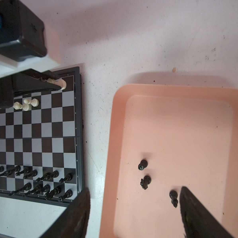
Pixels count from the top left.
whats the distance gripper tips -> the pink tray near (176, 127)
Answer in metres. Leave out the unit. 0.146
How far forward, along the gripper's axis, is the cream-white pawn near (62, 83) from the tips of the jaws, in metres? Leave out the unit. 0.177
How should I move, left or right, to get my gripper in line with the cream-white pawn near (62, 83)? left
